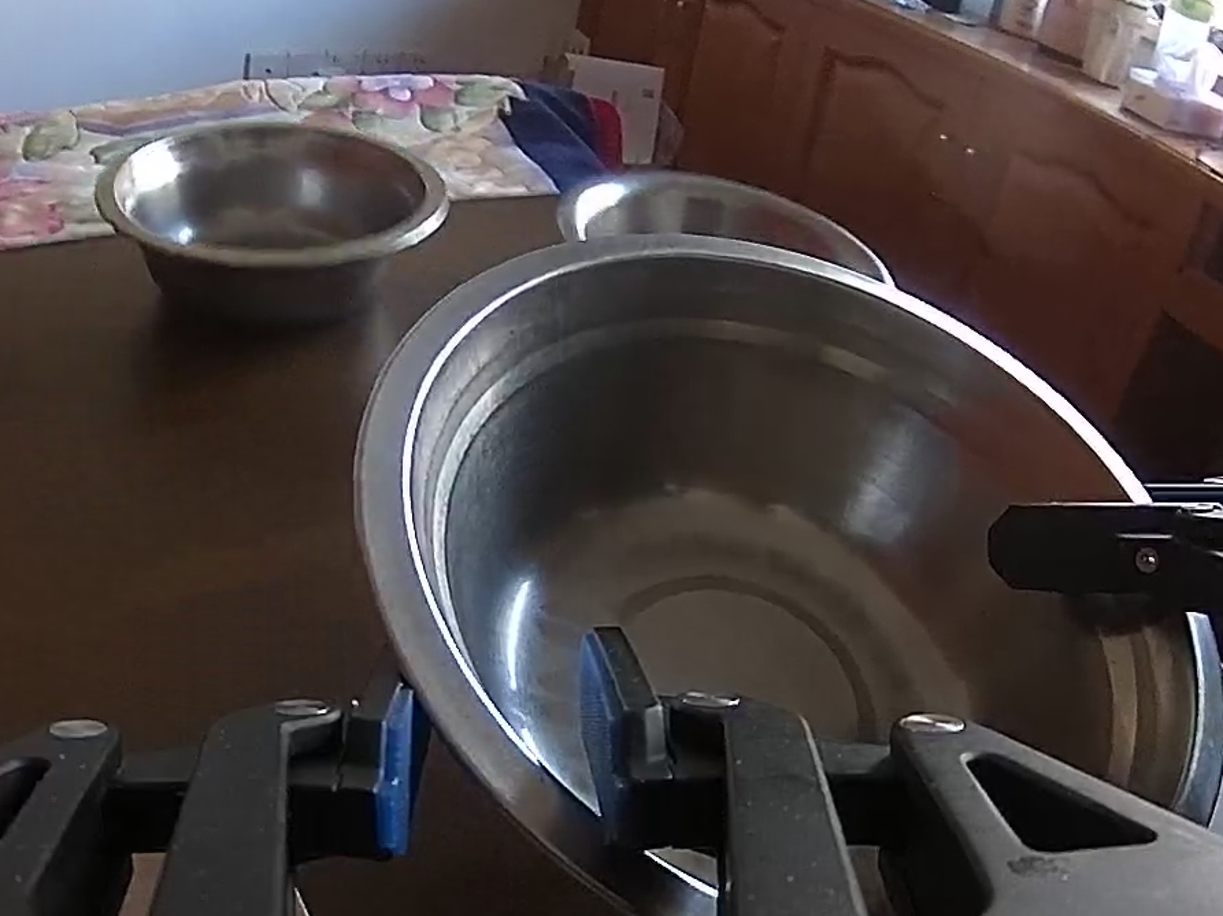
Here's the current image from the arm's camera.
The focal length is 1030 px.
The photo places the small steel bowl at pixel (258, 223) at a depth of 40 centimeters.
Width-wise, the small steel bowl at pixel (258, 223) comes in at 12 centimeters.
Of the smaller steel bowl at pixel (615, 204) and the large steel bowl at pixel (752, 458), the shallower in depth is the large steel bowl.
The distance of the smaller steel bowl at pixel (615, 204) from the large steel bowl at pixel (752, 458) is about 20 centimeters.
